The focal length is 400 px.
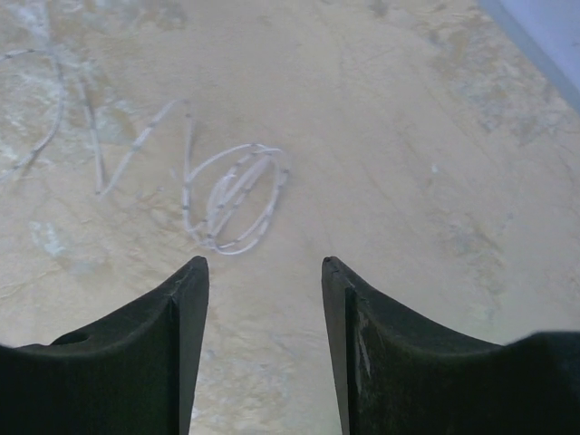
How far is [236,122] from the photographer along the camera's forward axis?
0.882ft

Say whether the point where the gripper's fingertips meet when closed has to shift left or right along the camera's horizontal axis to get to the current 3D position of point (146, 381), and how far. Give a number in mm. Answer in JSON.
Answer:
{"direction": "left", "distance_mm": 17}

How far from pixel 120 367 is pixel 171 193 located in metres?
0.204

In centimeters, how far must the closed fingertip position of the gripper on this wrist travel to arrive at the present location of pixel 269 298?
13.4

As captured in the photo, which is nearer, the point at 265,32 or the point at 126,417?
the point at 126,417

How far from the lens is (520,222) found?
36.2 cm

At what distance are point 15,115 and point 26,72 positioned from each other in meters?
0.026

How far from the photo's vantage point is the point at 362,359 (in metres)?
0.087

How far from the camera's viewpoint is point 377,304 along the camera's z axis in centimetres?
9.8

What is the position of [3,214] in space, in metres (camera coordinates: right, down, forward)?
(-0.167, -0.002, 0.219)

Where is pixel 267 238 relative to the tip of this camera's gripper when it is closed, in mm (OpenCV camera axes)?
(-6, -3, 127)

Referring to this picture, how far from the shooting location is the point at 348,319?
3.98 inches

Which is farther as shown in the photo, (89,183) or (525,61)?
(525,61)

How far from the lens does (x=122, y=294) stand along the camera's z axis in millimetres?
242

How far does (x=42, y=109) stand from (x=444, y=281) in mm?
317

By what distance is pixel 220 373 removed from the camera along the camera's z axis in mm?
264

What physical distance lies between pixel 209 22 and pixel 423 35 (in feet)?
0.570

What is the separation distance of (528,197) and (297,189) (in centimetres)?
22.5

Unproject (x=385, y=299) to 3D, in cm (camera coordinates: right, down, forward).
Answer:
(2.4, 2.1, 10.2)

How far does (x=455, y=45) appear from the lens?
0.335 m

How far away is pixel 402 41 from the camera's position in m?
0.317

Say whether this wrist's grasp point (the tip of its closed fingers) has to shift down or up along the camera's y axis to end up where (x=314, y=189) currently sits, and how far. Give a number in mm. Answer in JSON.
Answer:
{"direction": "up", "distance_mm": 38}

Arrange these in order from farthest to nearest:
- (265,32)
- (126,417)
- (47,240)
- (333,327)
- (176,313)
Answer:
(265,32) > (47,240) > (333,327) > (176,313) > (126,417)

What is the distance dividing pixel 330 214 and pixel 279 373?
0.397 ft

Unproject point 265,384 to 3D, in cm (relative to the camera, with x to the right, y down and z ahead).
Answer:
(-1.7, 11.9, 27.6)

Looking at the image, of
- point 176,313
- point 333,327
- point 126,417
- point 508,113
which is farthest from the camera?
point 508,113

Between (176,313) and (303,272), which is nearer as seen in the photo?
(176,313)
